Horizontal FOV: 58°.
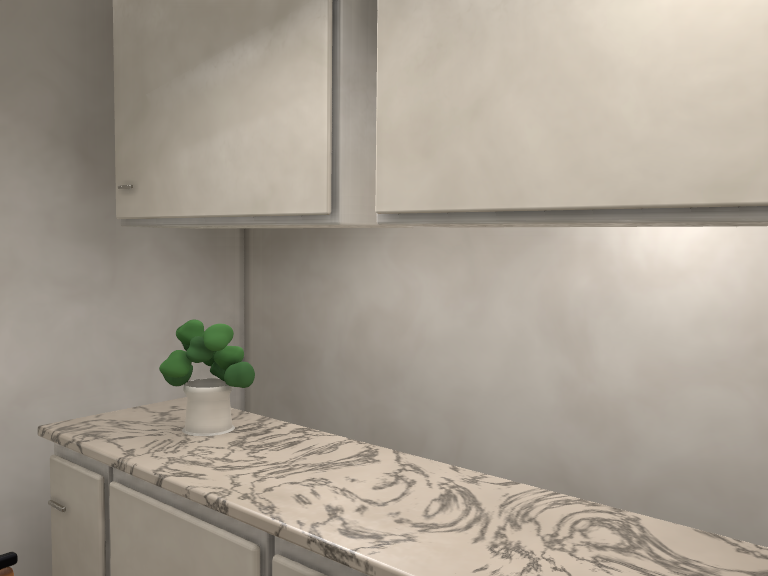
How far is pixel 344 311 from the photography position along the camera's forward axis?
3.428 m

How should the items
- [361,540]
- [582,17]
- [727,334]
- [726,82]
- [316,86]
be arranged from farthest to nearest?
[727,334]
[316,86]
[361,540]
[582,17]
[726,82]

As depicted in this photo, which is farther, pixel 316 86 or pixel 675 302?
pixel 675 302

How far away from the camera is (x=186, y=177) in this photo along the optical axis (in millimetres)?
2504

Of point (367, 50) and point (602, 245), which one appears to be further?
point (602, 245)

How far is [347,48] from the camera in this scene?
6.734ft

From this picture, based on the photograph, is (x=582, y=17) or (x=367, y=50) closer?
(x=582, y=17)

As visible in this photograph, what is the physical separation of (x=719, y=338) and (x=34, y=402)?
2.797m

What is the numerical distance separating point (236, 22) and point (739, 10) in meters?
1.553

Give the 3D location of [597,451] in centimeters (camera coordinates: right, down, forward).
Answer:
(81.1, 62.1, 261.9)

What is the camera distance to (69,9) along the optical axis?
308.0cm

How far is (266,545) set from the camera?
190.5 cm

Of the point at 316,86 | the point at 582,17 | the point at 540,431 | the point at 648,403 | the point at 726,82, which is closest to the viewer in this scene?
the point at 726,82

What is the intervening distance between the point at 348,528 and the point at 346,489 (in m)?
0.278

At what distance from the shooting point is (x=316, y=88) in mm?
2062

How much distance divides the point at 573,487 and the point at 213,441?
1.390 metres

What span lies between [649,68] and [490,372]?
1.680m

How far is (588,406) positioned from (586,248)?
60.3 centimetres

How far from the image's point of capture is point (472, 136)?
5.652 feet

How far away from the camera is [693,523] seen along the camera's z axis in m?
2.407

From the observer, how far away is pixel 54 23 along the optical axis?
3.033m

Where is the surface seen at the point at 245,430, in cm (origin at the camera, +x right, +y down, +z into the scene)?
(-53.7, 55.2, 267.0)

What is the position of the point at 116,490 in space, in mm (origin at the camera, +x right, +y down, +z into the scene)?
(-915, 692, 2357)
